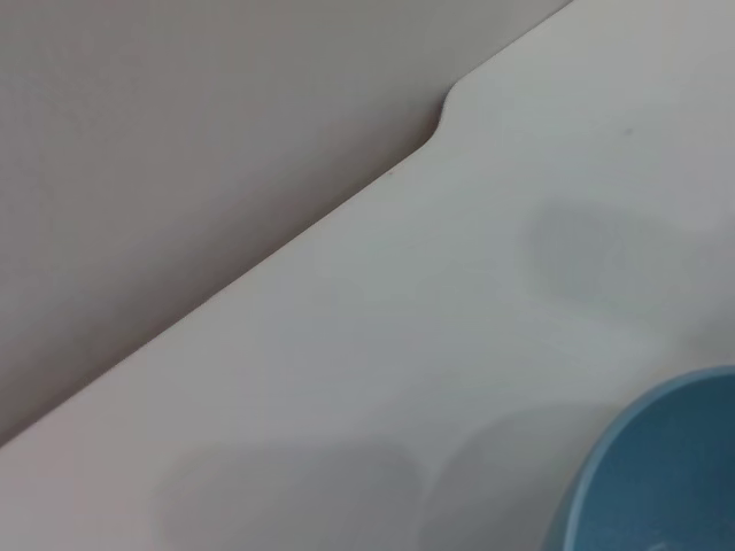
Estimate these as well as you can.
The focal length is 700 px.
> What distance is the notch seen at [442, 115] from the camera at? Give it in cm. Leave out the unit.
42.2
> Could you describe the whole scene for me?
A plain white surface with a curved step in its edge runs diagonally across the view, next to a greyish area at the upper left. Part of a blue, round, open container shows in the lower right corner. Soft shadows fall across the white surface, which is otherwise mostly bare.
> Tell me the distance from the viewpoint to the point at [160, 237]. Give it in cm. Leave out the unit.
32.8
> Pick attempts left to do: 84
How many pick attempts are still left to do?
There are 84 pick attempts left to do.
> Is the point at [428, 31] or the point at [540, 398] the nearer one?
point at [540, 398]
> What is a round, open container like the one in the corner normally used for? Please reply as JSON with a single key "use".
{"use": "holding food, drink or small items"}
